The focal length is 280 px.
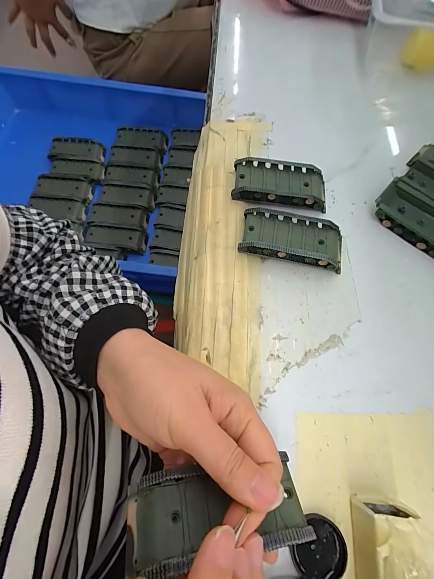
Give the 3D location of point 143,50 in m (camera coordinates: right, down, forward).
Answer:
(-0.172, -0.556, 0.640)

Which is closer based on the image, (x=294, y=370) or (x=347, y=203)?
(x=294, y=370)

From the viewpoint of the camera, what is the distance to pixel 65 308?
186mm

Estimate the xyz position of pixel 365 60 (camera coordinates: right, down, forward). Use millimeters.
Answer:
(203, -312, 375)

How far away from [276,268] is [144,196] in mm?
330

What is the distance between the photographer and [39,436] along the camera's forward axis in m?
0.158

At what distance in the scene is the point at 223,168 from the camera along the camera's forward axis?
0.299 meters

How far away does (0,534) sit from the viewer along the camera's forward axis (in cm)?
13.9

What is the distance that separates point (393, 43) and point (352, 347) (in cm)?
39.3

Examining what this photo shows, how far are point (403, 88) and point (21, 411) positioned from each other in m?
0.559

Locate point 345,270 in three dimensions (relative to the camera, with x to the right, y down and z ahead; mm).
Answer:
(122, -18, 261)

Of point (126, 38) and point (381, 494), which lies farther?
point (126, 38)

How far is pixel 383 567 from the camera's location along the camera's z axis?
0.157 metres

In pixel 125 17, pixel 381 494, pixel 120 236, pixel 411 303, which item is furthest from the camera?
pixel 125 17

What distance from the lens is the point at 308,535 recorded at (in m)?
0.146

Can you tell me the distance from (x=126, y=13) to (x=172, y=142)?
11.68 inches

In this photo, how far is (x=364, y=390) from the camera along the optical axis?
0.221 metres

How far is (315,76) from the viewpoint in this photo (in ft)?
1.374

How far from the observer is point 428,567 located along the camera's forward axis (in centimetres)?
15.6

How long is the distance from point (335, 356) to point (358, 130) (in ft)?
1.324

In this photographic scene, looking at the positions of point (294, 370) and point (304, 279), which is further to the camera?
point (304, 279)

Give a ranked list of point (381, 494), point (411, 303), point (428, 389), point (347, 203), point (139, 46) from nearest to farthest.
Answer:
point (381, 494) < point (428, 389) < point (411, 303) < point (347, 203) < point (139, 46)

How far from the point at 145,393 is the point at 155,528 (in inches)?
2.69
